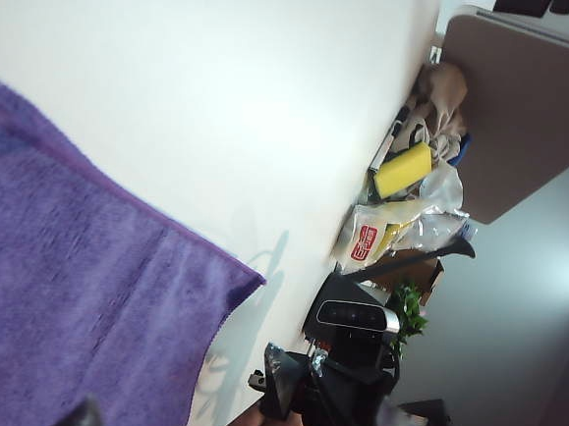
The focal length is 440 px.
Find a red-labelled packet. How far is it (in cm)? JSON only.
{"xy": [367, 240], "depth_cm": 77.9}
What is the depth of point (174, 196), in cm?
23.3
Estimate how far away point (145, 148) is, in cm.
19.4
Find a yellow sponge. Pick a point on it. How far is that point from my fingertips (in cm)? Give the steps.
Where the fingertips would meet: at (237, 415), depth ~ 9.5 cm
Yellow sponge: at (403, 169), depth ~ 78.8 cm
Ahead = object depth - fingertip depth = 78.8 - 9.5 = 69.3 cm
Right of the fingertips ~ 22.4 cm
Down from the fingertips ~ -15.7 cm
Total distance = sqrt(ahead**2 + right**2 + down**2) = sqrt(69.3**2 + 22.4**2 + (-15.7)**2) = 74.5 cm
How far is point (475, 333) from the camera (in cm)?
411.0
